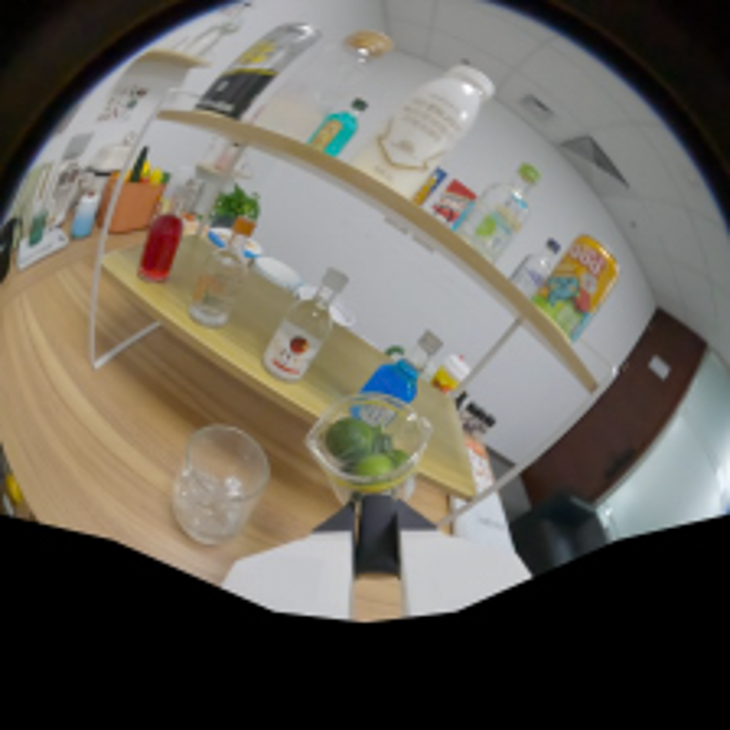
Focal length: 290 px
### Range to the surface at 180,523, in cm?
Roughly 19 centimetres from the viewpoint.

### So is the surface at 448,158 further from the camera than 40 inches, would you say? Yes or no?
yes

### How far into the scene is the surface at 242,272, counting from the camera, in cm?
The camera is 21 centimetres from the surface at 242,272.

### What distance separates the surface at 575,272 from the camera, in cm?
Roughly 17 centimetres from the viewpoint.

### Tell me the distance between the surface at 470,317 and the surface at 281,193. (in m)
Around 1.68 metres, point to point.

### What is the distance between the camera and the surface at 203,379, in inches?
15 inches, roughly.

